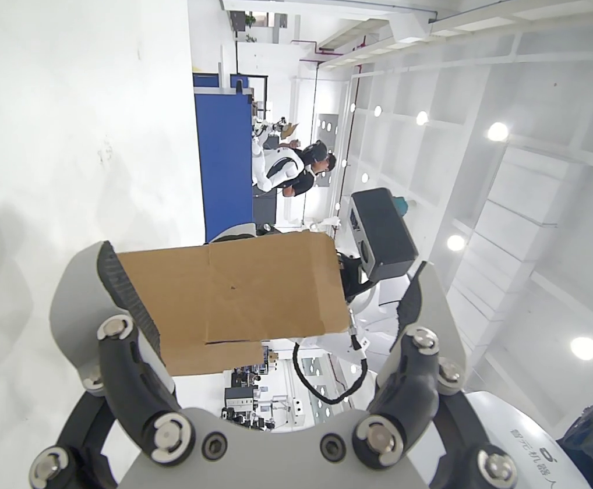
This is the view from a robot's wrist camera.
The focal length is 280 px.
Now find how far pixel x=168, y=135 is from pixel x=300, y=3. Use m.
5.95

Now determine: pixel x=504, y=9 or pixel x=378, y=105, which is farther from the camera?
pixel x=378, y=105

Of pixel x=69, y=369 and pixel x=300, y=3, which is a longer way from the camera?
pixel x=300, y=3

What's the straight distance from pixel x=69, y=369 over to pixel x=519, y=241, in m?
5.58

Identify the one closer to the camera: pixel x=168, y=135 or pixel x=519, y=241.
pixel x=168, y=135

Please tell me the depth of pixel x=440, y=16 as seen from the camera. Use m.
4.97

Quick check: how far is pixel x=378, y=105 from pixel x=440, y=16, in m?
2.01

